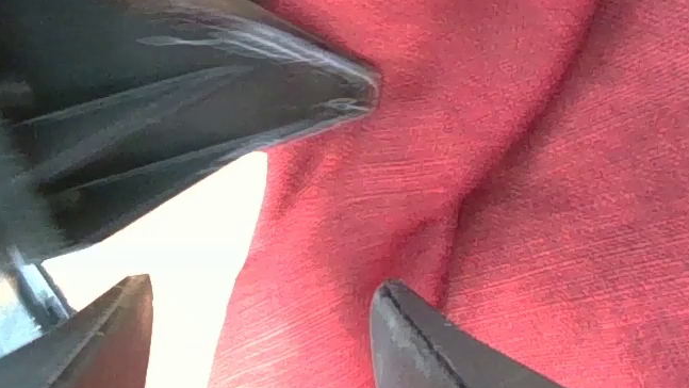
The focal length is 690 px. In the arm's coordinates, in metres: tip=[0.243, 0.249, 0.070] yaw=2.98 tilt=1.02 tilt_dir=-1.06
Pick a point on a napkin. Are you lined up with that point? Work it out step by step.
Napkin: pixel (628, 149)
Going straight down, the gripper lands at: (330, 269)
Gap right in the image ≈ 0.055 m
Gap up in the image ≈ 0.029 m
Image right, in the arm's axes = (cos(yaw), sin(yaw)) = (cos(2.98), sin(2.98)) = (-0.987, 0.161)
Image up, in the arm's axes = (-sin(yaw), cos(yaw)) = (-0.161, -0.987)
Move = gap right * image right + gap up * image up = 0.055 * (-0.987, 0.161) + 0.029 * (-0.161, -0.987) = (-0.059, -0.020) m
Goal = tip + move = (0.243, 0.249) + (-0.059, -0.020) = (0.184, 0.229) m
Distance to move = sqrt((-0.059)^2 + (-0.020)^2) = 0.062 m
Lined up (within 0.02 m)? 0.062 >= 0.02, so no
